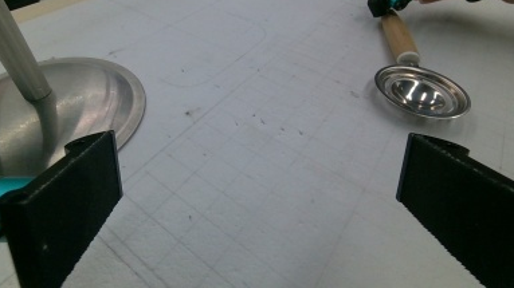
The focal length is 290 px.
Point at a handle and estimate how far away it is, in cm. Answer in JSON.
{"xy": [397, 36], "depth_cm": 30.5}
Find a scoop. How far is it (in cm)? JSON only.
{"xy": [418, 90], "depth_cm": 25.3}
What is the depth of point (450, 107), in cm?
23.7
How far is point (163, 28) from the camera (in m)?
0.33
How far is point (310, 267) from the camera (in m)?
0.15
